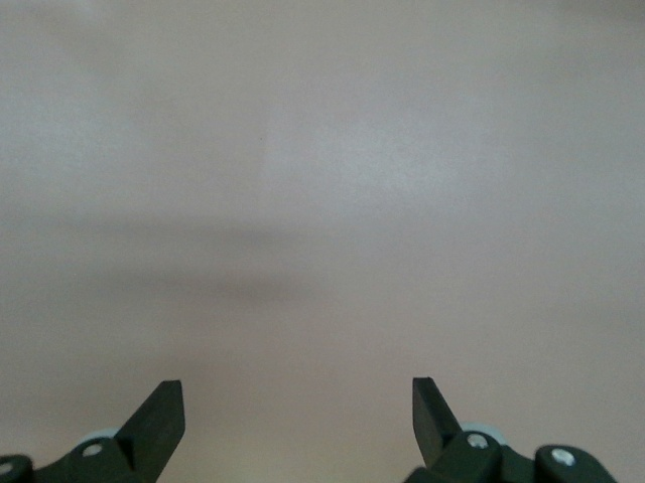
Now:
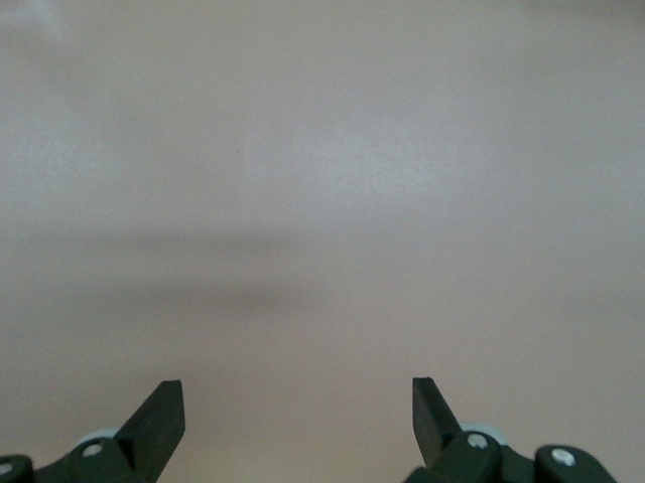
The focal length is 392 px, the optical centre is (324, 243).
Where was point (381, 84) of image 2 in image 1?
[407, 79]
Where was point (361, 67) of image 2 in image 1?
[388, 61]
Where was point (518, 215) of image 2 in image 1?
[536, 218]
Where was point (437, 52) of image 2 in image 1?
[466, 50]
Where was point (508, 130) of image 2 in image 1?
[532, 131]
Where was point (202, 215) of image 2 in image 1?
[222, 201]
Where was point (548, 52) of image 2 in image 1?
[578, 55]
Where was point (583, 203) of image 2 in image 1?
[602, 209]
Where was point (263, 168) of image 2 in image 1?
[285, 157]
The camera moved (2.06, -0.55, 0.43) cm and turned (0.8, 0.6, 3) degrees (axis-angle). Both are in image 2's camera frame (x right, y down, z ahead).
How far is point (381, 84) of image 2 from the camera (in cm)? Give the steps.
In image 1: (407, 79)
Lens distortion: small
With the camera's turn undone = (407, 79) rotated by (-0.8, -0.6, -3) degrees = (394, 82)
Parallax in x = 394 − 381 = 13 px
Pixels from centre = 394 − 324 = 70 px
Depth = (focal length × move right − pixels from centre × move ahead) / parallax = (392 × 2.06 − 70 × 0.43) / 13 = (807.52 − 30.1) / 13 = 777.42 / 13 = 59.8 cm
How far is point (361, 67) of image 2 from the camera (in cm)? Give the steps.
In image 1: (388, 61)
Lens distortion: small
With the camera's turn undone = (388, 61) rotated by (-0.8, -0.6, -3) degrees = (374, 65)
Parallax in x = 374 − 361 = 13 px
Pixels from centre = 374 − 324 = 50 px
Depth = (focal length × move right − pixels from centre × move ahead) / parallax = (392 × 2.06 − 50 × 0.43) / 13 = (807.52 − 21.5) / 13 = 786.02 / 13 = 60.5 cm
